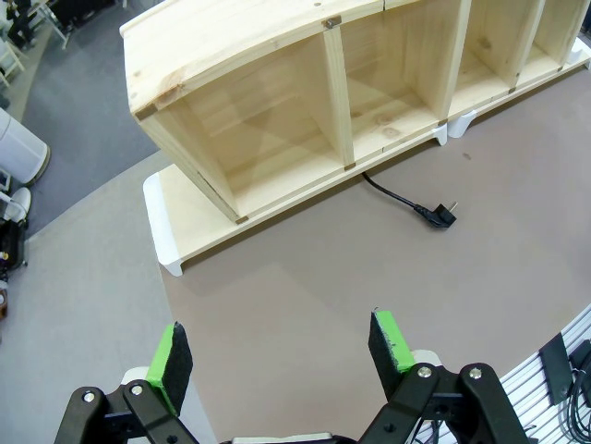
[INFO] farther of the surface at <324, 125> and the surface at <175, 133>: surface at <324, 125>
[INFO] the surface at <562, 356> observed depth (mm): 486
[INFO] the surface at <365, 262>–the surface at <324, 125> distance (mm): 223
[INFO] the surface at <426, 209> camera distance (mm): 518
[INFO] the surface at <562, 356> to the surface at <471, 141> straight line (mm): 480
[INFO] camera depth of the surface at <128, 243> (mm): 1394
[INFO] the surface at <365, 262> distance from lens (mm): 520
